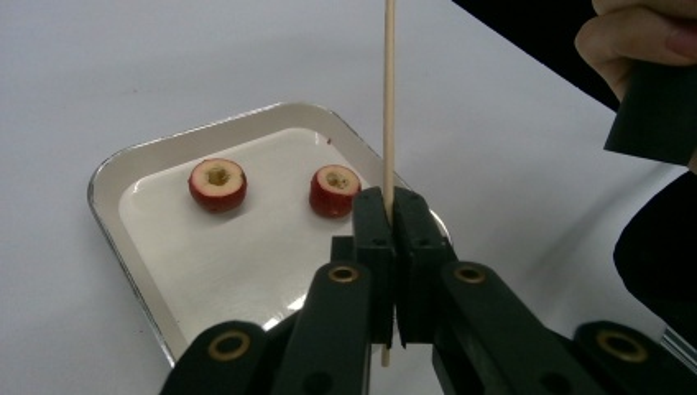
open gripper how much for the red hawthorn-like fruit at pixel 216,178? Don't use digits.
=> three centimetres
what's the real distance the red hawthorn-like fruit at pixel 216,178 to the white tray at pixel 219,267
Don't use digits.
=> five centimetres
